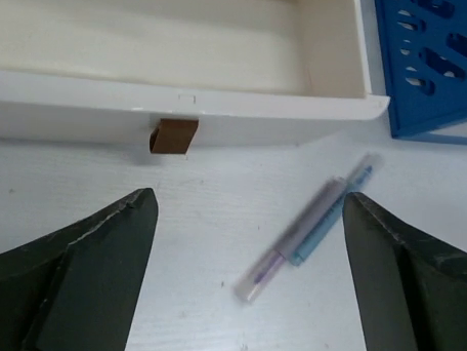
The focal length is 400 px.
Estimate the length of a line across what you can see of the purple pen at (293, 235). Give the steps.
Real size ≈ 12.0 cm
Endpoints: (240, 298), (342, 179)
Size in the image = √((342 − 240)² + (298 − 179)²) = 157 px
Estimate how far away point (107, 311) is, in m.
0.107
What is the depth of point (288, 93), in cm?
31.8
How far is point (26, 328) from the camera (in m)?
0.071
